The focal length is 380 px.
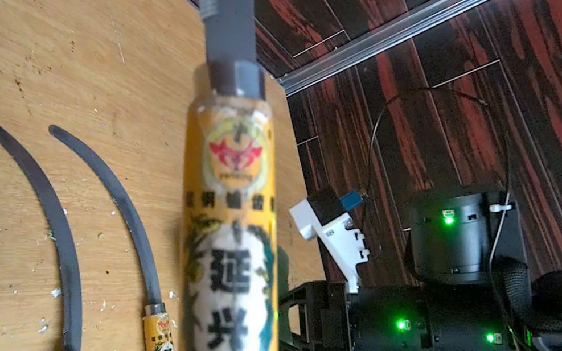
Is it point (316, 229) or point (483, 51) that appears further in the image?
point (483, 51)

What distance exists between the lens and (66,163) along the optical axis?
11.07 inches

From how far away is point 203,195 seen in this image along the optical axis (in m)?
0.065

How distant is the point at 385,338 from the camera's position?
0.310 m

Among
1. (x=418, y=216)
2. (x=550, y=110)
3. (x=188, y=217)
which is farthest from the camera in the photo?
(x=550, y=110)

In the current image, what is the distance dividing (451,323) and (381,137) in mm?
508

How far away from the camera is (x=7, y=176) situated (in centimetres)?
23.5

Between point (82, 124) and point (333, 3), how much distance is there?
523 mm

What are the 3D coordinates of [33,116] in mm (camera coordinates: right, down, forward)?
(-188, -42, 267)

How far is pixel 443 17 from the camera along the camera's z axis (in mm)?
772

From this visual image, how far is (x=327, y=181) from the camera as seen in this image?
0.800m

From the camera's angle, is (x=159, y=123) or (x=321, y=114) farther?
(x=321, y=114)

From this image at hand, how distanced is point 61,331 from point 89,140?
148mm

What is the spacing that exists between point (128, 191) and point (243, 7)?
0.970ft

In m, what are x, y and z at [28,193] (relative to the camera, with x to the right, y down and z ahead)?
(-0.178, 0.012, 0.244)

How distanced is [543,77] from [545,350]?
55.8 cm

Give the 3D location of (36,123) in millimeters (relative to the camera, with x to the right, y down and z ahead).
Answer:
(-187, -37, 268)

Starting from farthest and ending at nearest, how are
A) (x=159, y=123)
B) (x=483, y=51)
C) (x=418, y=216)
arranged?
(x=483, y=51)
(x=159, y=123)
(x=418, y=216)

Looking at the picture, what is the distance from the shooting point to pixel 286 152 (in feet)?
2.406

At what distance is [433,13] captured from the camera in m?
0.770

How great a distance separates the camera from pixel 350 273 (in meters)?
0.345

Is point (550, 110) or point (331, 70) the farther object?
point (331, 70)

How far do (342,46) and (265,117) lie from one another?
793 mm
